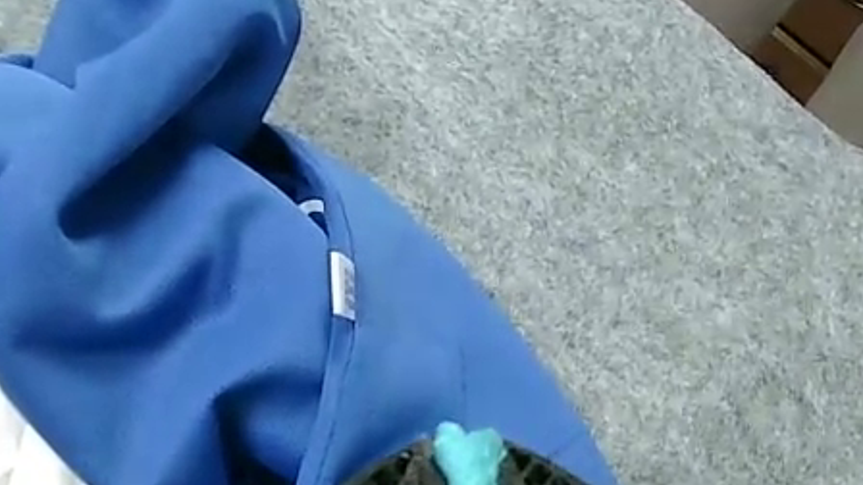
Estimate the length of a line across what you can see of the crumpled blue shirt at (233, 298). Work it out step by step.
Real size ≈ 9.7 cm
Edges: (38, 431), (386, 196)
Size in the image = √((386 − 38)² + (431 − 196)²) = 420 px
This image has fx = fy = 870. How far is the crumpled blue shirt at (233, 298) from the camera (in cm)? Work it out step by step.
Depth = focal length × real size / size in the image = 870 × 9.7 / 420 = 20.1 cm
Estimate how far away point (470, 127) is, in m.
0.28
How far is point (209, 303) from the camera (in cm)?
18.8
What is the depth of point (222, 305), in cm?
18.9
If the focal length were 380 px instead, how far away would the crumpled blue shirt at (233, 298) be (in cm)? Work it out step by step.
Depth = focal length × real size / size in the image = 380 × 9.7 / 420 = 8.8 cm
